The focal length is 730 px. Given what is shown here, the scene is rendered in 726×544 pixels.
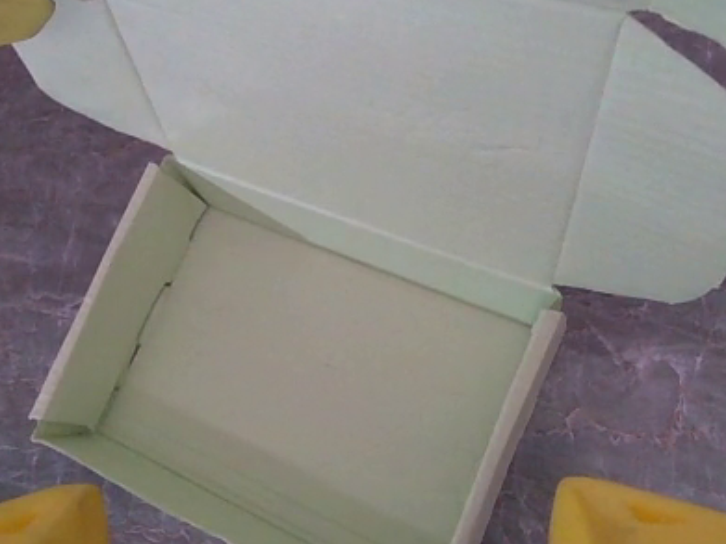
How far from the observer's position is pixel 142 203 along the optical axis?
254 millimetres

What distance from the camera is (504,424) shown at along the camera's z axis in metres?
0.21

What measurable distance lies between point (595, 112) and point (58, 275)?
235 millimetres

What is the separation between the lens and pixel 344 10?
15.8cm

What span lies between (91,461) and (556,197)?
17.5 centimetres

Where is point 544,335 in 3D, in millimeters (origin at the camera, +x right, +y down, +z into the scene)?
(52, 18, 214)

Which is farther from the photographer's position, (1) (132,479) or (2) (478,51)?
(1) (132,479)

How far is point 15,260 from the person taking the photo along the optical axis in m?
0.31

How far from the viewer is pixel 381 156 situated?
0.20 m

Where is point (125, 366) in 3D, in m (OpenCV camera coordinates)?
(-0.093, 0.037, 0.281)

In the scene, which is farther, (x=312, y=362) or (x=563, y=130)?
(x=312, y=362)

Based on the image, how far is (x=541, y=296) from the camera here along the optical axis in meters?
0.23

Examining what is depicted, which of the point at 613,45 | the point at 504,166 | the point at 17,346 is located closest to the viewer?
the point at 613,45

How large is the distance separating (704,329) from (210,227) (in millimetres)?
184

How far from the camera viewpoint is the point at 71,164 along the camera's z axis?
315mm

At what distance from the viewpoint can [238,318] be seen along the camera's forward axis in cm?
27.9

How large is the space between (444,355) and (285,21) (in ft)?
0.44

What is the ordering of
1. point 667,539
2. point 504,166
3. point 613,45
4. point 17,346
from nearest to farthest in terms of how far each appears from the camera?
point 667,539 < point 613,45 < point 504,166 < point 17,346

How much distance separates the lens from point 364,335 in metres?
0.27

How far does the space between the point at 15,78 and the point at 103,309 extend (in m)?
0.15

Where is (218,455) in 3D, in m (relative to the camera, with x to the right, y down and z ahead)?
(-0.053, 0.067, 0.266)

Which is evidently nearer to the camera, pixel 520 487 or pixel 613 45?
pixel 613 45

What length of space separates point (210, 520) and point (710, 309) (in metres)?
0.18
